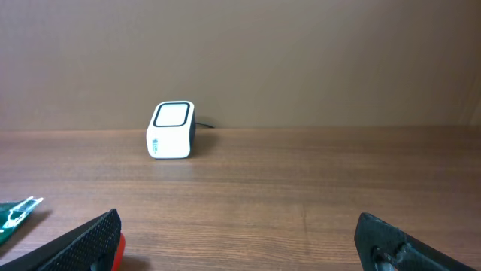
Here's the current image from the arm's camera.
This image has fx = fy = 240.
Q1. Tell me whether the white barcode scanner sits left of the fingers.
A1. Yes.

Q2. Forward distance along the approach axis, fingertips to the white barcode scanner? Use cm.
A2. 38.0

